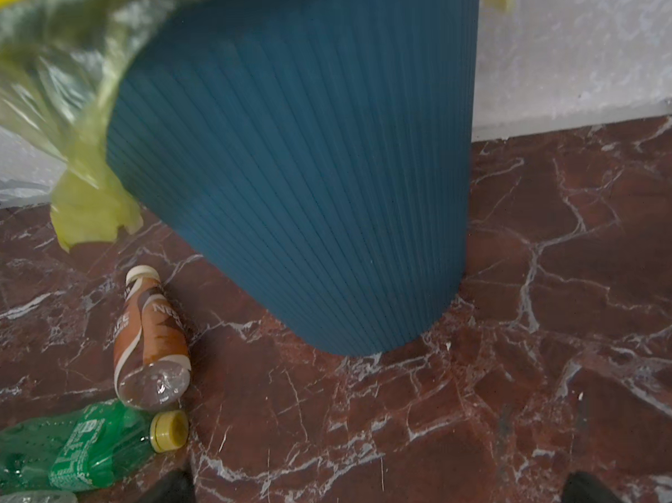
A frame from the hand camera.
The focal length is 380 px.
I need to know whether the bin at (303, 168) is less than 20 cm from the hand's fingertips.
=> yes
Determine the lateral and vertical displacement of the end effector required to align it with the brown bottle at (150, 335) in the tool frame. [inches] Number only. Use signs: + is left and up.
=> [7.5, -4.2]
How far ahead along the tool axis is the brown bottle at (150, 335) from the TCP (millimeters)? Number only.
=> 214
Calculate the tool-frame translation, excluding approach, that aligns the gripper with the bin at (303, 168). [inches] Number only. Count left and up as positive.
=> [1.0, 2.1]
